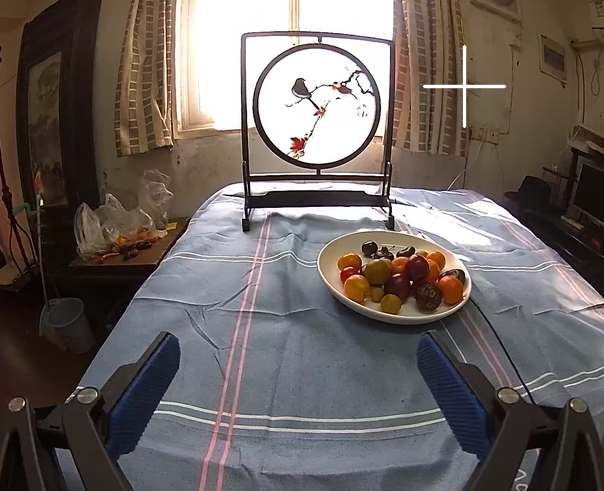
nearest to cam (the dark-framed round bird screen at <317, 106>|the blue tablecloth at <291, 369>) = The blue tablecloth
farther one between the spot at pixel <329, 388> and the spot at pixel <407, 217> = The spot at pixel <407, 217>
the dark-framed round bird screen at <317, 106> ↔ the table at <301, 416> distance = 60.5cm
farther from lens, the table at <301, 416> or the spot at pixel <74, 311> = The spot at pixel <74, 311>
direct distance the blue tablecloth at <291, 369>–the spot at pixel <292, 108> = 53.4cm
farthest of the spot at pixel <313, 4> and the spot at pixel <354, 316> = The spot at pixel <313, 4>
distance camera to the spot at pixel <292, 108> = 60.3cm
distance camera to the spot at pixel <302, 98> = 59.7cm
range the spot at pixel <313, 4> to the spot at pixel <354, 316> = 141.0cm
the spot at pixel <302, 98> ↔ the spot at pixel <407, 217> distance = 39.4cm
